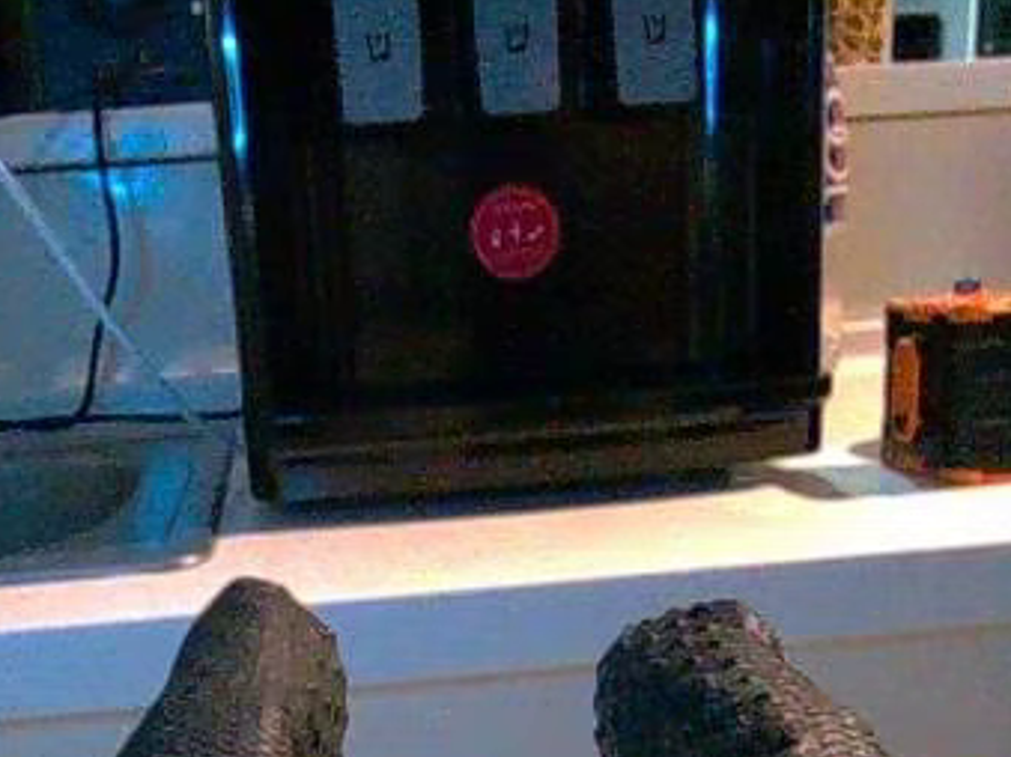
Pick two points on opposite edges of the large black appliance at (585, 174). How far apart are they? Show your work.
Real span ≈ 26.9 cm
Edges: (225, 174), (818, 174)
Span in pixels = 818 − 225 = 593 px
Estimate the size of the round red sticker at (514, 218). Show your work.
Real span ≈ 4.3 cm
Edges: (514, 186), (514, 278)
Span in pixels = 278 − 186 = 92 px
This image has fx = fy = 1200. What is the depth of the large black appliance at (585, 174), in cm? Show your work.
Distance from the camera = focal length × real span ÷ span in pixels = 1200 × 26.9 ÷ 593 = 54.4 cm
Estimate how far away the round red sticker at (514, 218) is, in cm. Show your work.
Distance from the camera = focal length × real span ÷ span in pixels = 1200 × 4.3 ÷ 92 = 56.1 cm
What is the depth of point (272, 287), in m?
0.551
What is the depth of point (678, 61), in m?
0.551
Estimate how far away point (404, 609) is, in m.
0.429
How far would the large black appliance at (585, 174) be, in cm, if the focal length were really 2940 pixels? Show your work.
Distance from the camera = focal length × real span ÷ span in pixels = 2940 × 26.9 ÷ 593 = 133.4 cm
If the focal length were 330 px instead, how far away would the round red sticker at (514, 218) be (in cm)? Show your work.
Distance from the camera = focal length × real span ÷ span in pixels = 330 × 4.3 ÷ 92 = 15.4 cm
